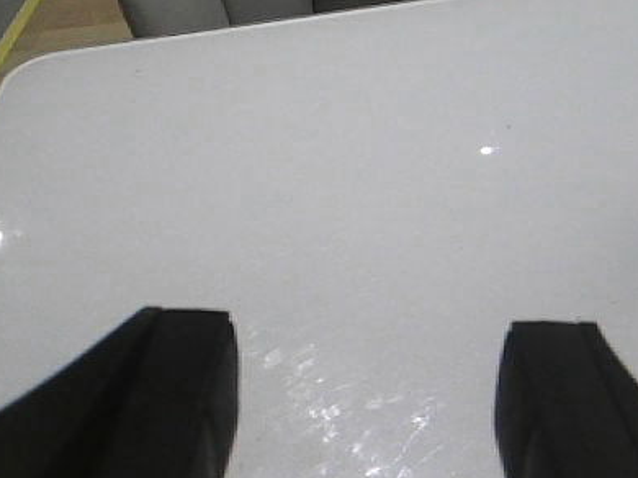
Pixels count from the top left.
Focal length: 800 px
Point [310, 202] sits 60.4 cm from the camera.
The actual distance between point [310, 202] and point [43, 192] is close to 22.8 cm.
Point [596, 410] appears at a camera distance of 9.1 cm.
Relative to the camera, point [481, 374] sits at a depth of 46.1 cm.
